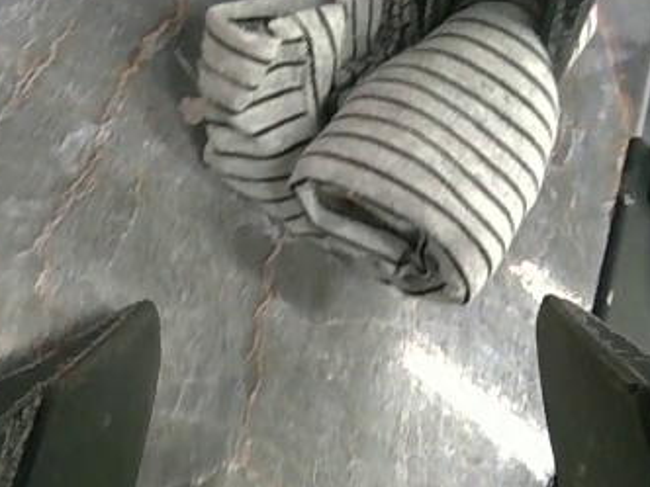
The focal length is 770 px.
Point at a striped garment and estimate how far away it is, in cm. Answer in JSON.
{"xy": [396, 149], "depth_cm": 15.6}
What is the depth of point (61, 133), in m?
0.15
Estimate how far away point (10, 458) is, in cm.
8.5
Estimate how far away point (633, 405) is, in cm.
9.8
